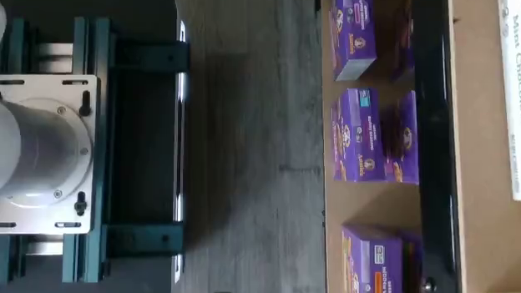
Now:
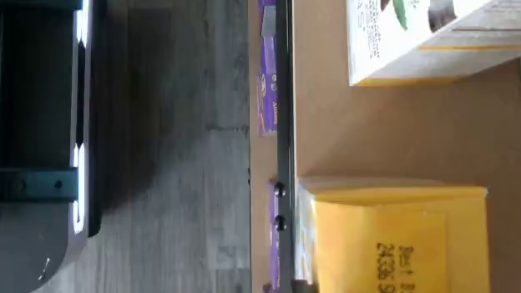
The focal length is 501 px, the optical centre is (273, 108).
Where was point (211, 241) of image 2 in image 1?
[286, 281]
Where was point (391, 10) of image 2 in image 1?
out of view
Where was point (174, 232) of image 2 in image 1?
[249, 271]
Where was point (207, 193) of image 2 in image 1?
[281, 233]
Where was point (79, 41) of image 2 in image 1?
[179, 99]
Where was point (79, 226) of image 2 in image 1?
[178, 275]
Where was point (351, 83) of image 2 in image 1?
[516, 198]
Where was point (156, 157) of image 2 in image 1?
[232, 197]
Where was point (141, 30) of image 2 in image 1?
[218, 74]
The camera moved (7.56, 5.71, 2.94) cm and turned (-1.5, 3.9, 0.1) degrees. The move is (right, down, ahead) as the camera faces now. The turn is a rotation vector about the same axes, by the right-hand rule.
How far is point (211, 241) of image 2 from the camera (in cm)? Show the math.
Same point in image 1: (286, 281)
Lens distortion: small
Without the rotation = (286, 281) rotated by (1.5, -3.9, -0.1) degrees = (252, 267)
Shift in x = 252 - 211 = 41 px
Pixels from centre = 252 - 273 = -21 px
Depth = (focal length · move right - pixels from centre · move ahead) / shift = (501 · 7.56 - (-21) · 2.94) / 41 = (3787.56 - (-61.74)) / 41 = 3849.3 / 41 = 93.9 cm
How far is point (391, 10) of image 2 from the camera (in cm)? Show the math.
Same point in image 1: out of view, so can't triangulate
Depth ≈ 19.1 cm
